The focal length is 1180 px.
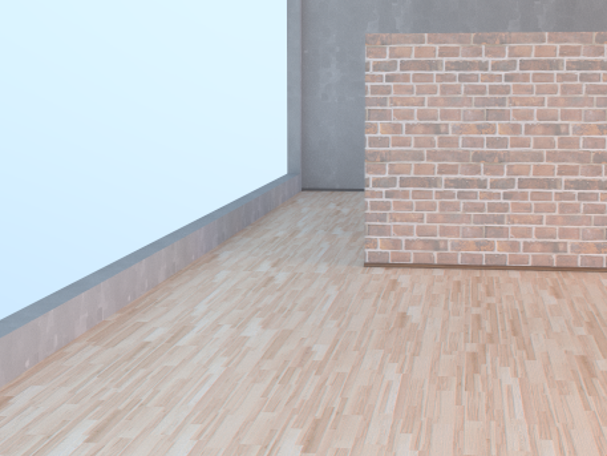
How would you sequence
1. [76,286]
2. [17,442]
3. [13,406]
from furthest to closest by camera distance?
[76,286] > [13,406] > [17,442]

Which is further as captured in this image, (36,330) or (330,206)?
(330,206)

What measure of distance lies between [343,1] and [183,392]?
6.08m

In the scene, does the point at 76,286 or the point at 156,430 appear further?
the point at 76,286

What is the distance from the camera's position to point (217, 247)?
6.01 meters

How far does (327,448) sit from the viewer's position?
2754mm

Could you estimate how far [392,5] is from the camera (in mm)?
8834

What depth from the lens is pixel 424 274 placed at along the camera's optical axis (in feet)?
17.0

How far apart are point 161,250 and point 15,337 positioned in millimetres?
1621

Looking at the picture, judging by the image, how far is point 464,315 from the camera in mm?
4289

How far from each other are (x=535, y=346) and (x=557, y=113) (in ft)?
5.56

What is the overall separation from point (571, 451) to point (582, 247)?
2.62 metres

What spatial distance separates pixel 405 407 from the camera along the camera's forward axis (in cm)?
310

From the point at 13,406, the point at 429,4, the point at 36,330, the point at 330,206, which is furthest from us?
the point at 429,4

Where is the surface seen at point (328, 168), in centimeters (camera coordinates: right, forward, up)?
(19, 906, 46)

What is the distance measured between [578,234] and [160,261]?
1.85 m

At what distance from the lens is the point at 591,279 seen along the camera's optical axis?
5.05m

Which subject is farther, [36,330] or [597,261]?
[597,261]

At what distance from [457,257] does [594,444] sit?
2575mm

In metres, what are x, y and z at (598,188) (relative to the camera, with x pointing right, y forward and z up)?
(1.30, 5.21, 0.18)

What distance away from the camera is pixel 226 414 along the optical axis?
9.95ft

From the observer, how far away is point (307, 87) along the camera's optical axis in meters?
9.00

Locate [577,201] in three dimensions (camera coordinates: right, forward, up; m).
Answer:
(1.21, 5.23, 0.12)
